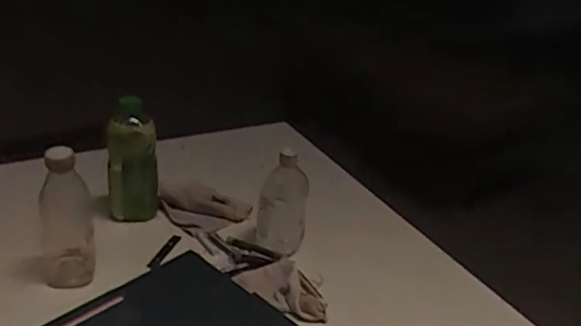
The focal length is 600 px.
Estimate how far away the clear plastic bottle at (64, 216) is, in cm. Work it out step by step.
Opposite edges: (63, 145), (69, 288)
Actual size: about 21.3 cm
Size in pixels = sqrt((69 - 63)^2 + (288 - 145)^2) = 143 px
Depth = focal length * actual size / size in pixels = 600 * 21.3 / 143 = 89.4 cm
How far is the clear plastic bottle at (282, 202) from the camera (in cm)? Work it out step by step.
Opposite edges: (288, 148), (276, 252)
Actual size: about 17.6 cm
Size in pixels = sqrt((288 - 276)^2 + (252 - 148)^2) = 105 px
Depth = focal length * actual size / size in pixels = 600 * 17.6 / 105 = 100.6 cm
